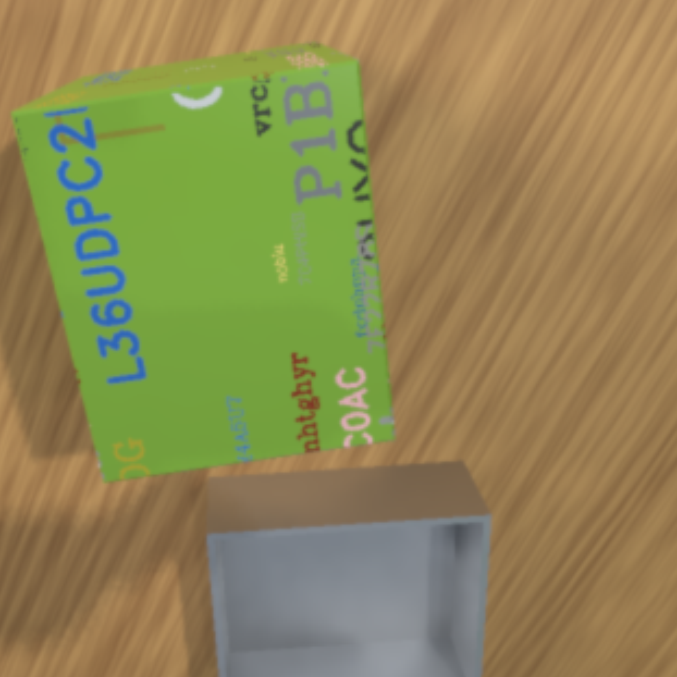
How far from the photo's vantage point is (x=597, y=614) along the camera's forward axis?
380 millimetres

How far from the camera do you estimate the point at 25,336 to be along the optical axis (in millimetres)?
294

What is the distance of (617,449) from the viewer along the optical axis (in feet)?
1.136

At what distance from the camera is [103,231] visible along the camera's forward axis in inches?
7.30

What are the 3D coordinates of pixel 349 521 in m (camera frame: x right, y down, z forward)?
(0.003, 0.067, 0.300)

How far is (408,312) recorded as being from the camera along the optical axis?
31.1cm

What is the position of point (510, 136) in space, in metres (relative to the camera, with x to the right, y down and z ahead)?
(0.060, -0.072, 0.290)

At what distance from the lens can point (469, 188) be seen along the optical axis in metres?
0.295

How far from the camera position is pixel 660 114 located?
29.4 cm

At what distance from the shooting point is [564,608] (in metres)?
0.376
